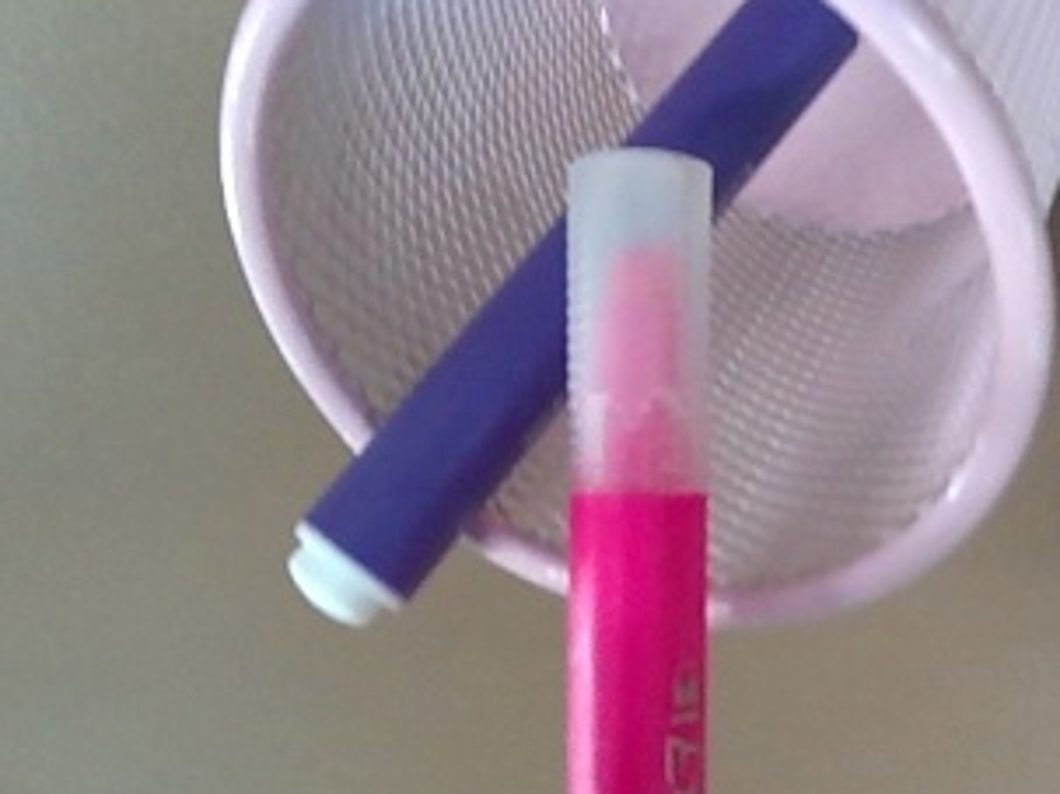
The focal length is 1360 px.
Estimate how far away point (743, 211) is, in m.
0.222
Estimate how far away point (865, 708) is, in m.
0.304
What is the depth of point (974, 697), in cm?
29.2
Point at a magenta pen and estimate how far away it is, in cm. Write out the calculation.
Position in the image: (638, 218)
Edges: (570, 758), (706, 759)
Size in pixels = √((706 − 570)² + (759 − 758)²) = 136 px
Real size ≈ 1.4 cm
Depth = focal length × real size / size in pixels = 1360 × 1.4 / 136 = 14.0 cm
